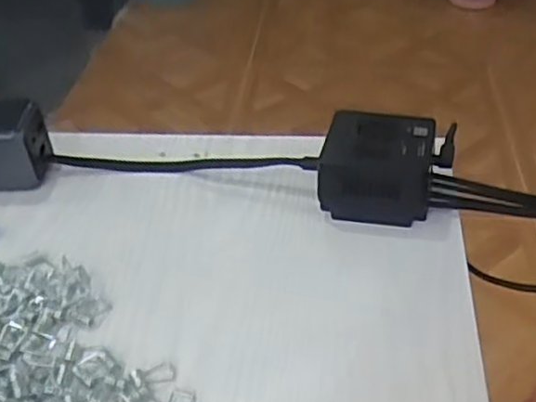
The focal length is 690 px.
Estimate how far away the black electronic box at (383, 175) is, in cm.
51.1
